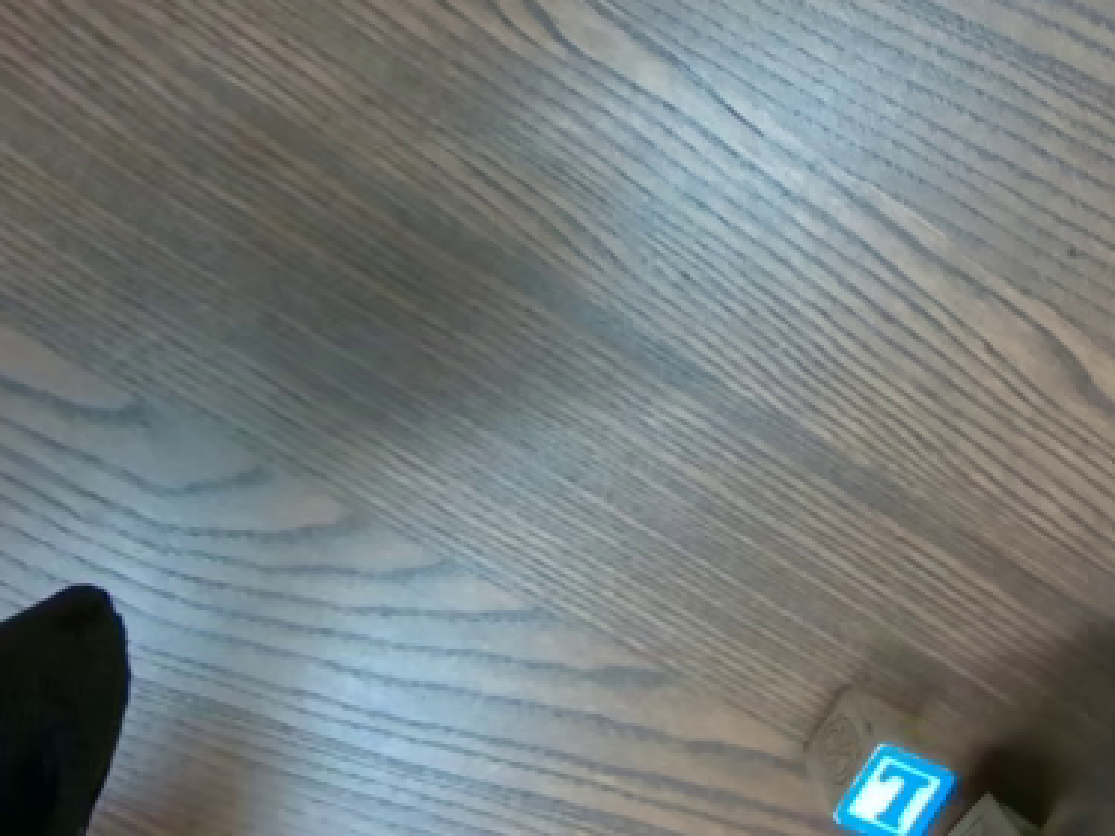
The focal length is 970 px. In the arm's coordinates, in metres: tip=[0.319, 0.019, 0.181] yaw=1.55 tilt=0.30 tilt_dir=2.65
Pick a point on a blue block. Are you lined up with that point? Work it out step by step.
Blue block: pixel (899, 789)
Spot straight below the gripper: (524, 297)
Offset right in the picture ≈ 0.113 m
Offset up in the picture ≈ -0.150 m
Picture right, in the arm's axes = (cos(yaw), sin(yaw)) = (cos(1.55), sin(1.55)) = (0.021, 1.000)
Picture up, in the arm's axes = (-sin(yaw), cos(yaw)) = (-1.000, 0.021)
Move = offset right * picture right + offset up * picture up = 0.113 * (0.021, 1.000) + (-0.150) * (-1.000, 0.021) = (0.152, 0.110) m
Goal = tip + move = (0.319, 0.019) + (0.152, 0.110) = (0.471, 0.129) m
Length of the move = sqrt(0.152^2 + 0.110^2) = 0.188 m
Lined up (within 0.02 m)? 0.188 >= 0.02, so no
